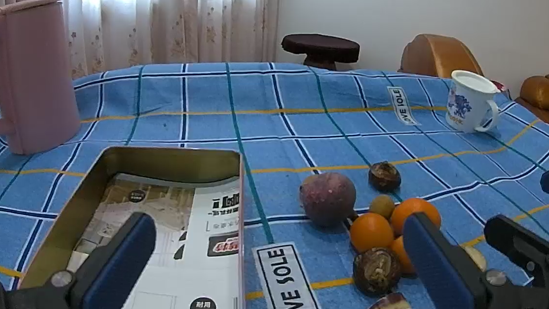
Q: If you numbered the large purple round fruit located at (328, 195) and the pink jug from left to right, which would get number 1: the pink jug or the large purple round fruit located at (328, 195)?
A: the pink jug
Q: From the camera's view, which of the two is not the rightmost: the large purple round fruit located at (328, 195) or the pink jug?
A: the pink jug
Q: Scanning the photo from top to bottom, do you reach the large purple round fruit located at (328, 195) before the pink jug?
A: no
